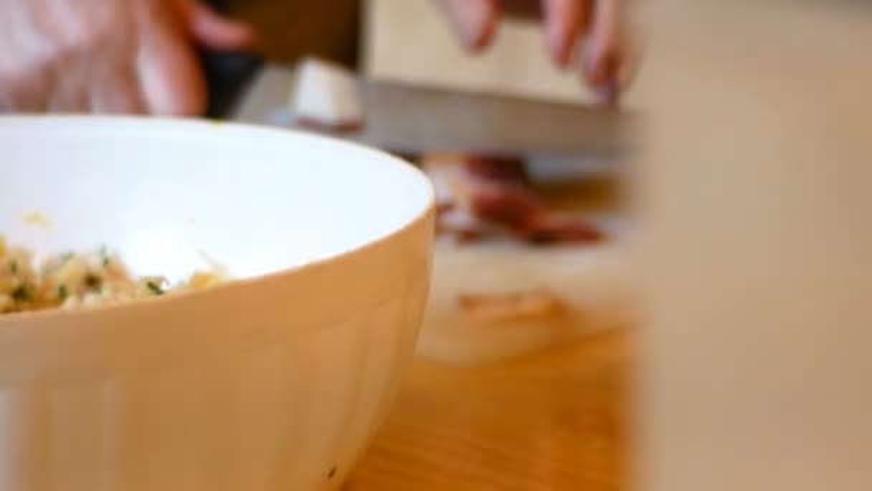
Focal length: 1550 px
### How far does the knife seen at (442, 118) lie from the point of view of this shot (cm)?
73.7 cm

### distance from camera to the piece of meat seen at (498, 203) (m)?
0.647 m

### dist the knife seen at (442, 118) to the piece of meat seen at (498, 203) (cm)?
10.2 cm

